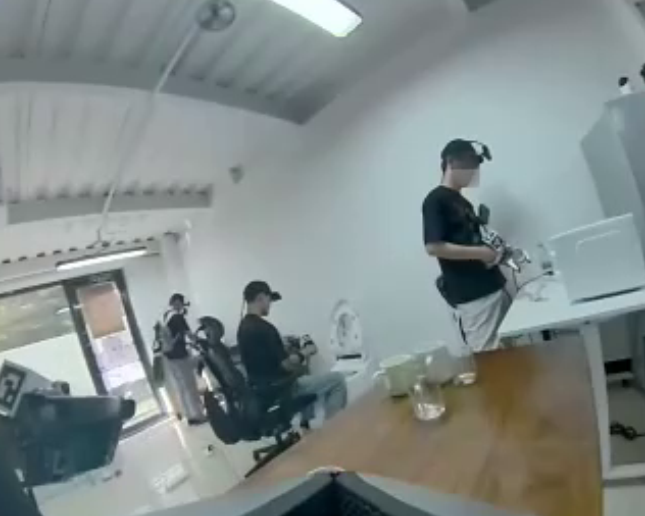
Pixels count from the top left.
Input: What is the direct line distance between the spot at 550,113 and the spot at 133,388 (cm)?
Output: About 583.4 cm, straight-line.
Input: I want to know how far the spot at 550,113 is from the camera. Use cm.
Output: 162.3 cm from the camera.
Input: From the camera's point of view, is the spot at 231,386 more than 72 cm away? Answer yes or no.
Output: Yes
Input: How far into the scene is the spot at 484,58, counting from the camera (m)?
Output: That's 1.854 m.
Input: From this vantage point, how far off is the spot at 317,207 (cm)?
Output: Roughly 291.4 cm from the viewpoint.
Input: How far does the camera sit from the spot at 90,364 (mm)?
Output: I'd say 3847 mm.
